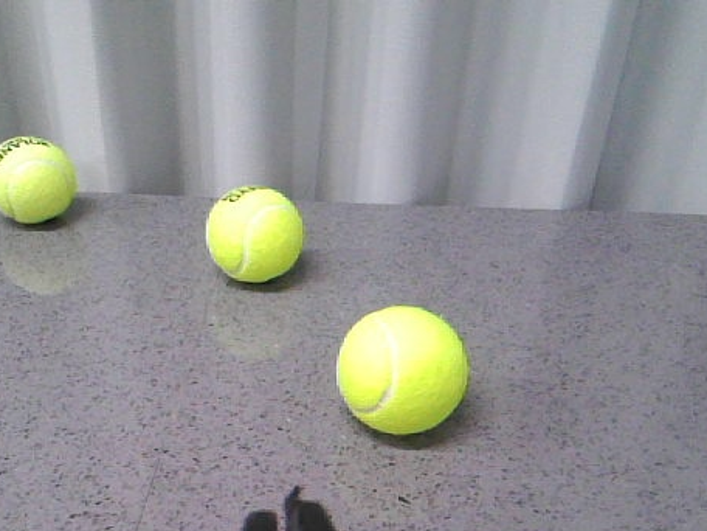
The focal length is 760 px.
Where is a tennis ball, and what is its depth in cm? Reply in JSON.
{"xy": [403, 365], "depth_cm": 36.9}
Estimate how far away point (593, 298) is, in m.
0.53
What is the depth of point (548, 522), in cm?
35.3
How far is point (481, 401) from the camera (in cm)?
43.0
